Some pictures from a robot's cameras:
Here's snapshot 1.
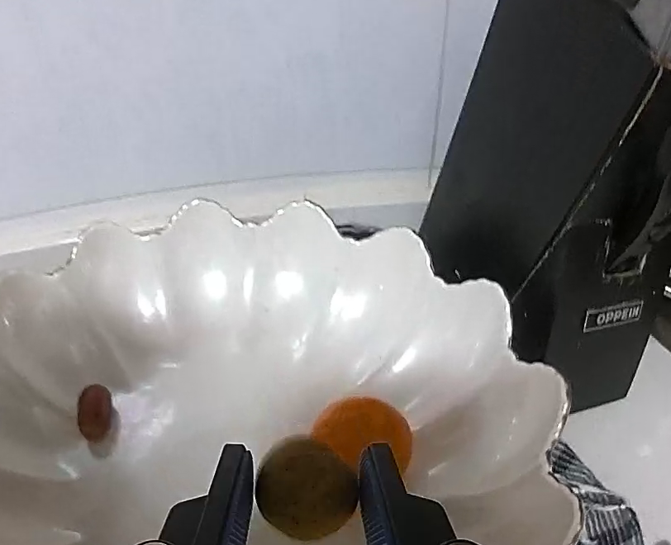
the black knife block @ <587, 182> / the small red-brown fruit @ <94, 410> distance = 0.247 m
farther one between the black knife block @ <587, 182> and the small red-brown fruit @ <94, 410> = the small red-brown fruit
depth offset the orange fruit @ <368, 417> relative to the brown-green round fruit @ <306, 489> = 0.099 m
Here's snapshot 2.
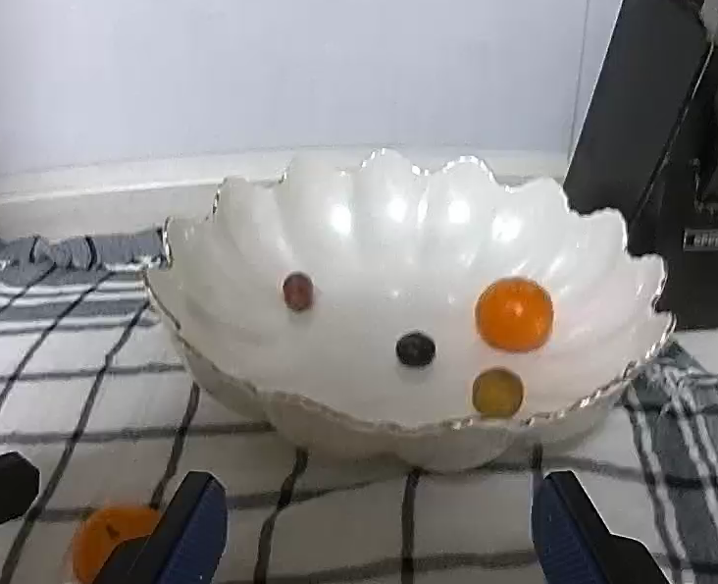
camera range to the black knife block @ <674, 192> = 0.330 m
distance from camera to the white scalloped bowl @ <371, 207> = 0.435 m
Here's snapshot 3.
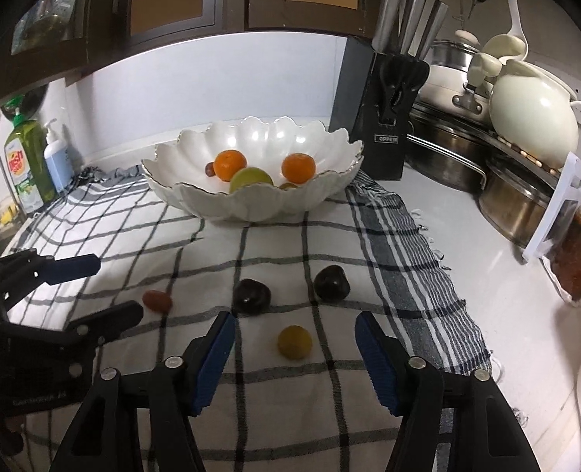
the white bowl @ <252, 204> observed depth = 0.201 m
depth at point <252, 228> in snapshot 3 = 0.251 m
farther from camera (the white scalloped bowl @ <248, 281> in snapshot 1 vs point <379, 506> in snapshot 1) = the white scalloped bowl @ <248, 281> in snapshot 1
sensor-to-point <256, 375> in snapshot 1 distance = 0.268 m
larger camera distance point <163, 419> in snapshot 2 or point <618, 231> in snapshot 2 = point <618, 231> in snapshot 2
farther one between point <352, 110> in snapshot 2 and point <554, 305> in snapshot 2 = point <352, 110> in snapshot 2
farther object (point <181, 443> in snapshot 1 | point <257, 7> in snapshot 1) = point <257, 7> in snapshot 1
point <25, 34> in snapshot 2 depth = 0.403 m
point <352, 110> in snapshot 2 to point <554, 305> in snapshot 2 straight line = 0.227 m
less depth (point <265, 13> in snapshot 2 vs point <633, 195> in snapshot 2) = point <633, 195> in snapshot 2
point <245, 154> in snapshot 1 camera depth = 0.333 m
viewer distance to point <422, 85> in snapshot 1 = 0.335 m
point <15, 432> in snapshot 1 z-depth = 0.205 m
